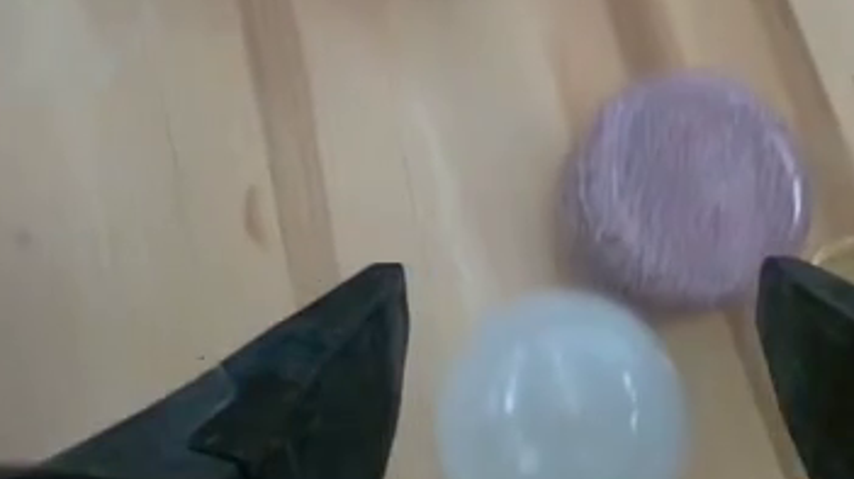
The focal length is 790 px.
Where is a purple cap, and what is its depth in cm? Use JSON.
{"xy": [684, 193], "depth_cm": 19.0}
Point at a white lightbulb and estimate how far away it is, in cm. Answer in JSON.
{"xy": [565, 424], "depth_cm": 16.4}
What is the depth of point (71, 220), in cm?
20.5
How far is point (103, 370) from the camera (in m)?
0.196
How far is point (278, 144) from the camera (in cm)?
22.0
